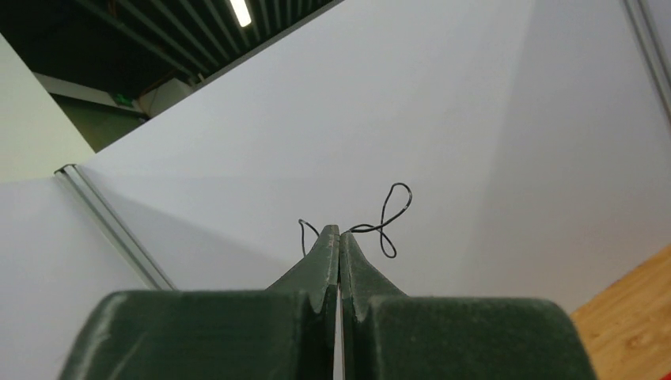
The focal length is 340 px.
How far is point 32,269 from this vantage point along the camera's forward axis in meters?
0.526

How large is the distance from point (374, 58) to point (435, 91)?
0.151 meters

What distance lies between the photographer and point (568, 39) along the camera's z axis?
766mm

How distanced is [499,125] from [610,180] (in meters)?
0.336

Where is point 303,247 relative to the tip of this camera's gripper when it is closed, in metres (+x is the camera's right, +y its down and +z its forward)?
(-0.082, 0.099, 0.597)

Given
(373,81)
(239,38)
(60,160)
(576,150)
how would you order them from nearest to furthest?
(373,81) → (576,150) → (60,160) → (239,38)

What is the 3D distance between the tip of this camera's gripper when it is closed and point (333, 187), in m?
0.590

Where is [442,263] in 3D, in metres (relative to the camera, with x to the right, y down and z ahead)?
(0.238, 0.164, 0.803)

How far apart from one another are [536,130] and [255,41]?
3334 millimetres

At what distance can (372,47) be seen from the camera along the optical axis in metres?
0.704

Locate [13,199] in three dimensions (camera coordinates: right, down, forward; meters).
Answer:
(-0.542, 0.009, 0.559)

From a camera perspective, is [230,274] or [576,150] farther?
[576,150]

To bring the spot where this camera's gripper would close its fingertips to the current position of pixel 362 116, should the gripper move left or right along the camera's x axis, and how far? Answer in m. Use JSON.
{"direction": "right", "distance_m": 0.046}

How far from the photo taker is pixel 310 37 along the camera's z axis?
683 mm

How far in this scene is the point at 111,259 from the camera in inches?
25.84

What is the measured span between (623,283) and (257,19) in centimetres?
343.0

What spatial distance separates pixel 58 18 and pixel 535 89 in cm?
329.9

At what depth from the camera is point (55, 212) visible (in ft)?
1.995

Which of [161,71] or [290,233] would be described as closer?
[290,233]

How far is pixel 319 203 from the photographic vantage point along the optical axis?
74.0 centimetres

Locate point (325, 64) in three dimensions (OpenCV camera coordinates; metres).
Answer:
(-0.032, -0.263, 0.696)

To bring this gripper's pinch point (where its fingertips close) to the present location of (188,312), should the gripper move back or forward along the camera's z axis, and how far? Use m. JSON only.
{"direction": "back", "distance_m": 0.116}

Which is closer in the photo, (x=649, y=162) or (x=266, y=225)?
(x=266, y=225)

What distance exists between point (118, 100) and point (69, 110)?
66.3 cm

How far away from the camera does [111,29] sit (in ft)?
9.312

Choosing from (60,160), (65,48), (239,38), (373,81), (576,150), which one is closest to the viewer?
(373,81)

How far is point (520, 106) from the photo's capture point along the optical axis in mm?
773
